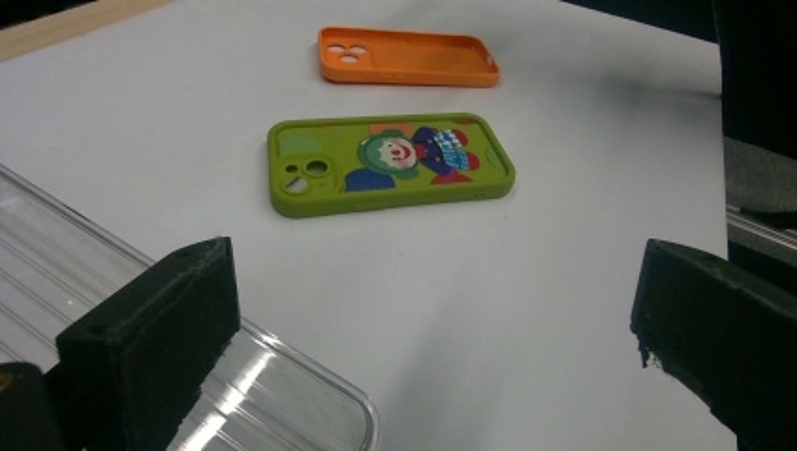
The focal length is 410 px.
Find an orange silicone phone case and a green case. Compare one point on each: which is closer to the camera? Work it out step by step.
Orange silicone phone case: at (367, 55), depth ≈ 35.6 cm
Green case: at (386, 162), depth ≈ 25.4 cm
Depths: 25.4 < 35.6
Closer to the camera: green case
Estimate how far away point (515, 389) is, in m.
0.18
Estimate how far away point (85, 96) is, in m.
0.28
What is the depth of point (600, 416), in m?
0.18
